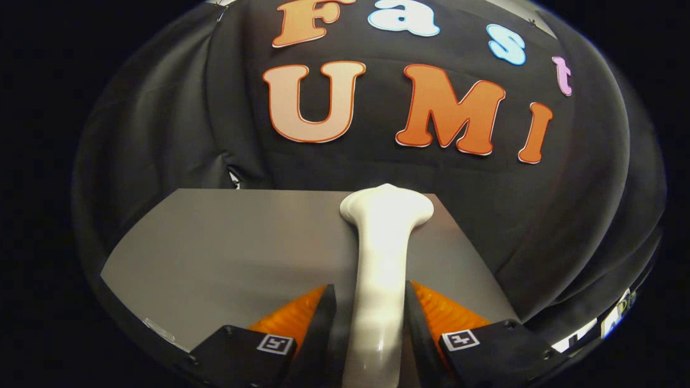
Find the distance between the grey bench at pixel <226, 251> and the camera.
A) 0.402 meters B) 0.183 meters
B) 0.183 meters
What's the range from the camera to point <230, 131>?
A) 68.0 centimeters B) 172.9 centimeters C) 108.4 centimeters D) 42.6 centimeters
A) 68.0 centimeters
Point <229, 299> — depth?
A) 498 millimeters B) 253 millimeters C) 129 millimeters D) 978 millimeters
C) 129 millimeters
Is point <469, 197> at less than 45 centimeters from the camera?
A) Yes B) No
B) No
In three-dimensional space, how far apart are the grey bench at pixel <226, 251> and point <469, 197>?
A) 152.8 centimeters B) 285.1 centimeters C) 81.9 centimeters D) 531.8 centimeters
C) 81.9 centimeters
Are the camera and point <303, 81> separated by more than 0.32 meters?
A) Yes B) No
A) Yes
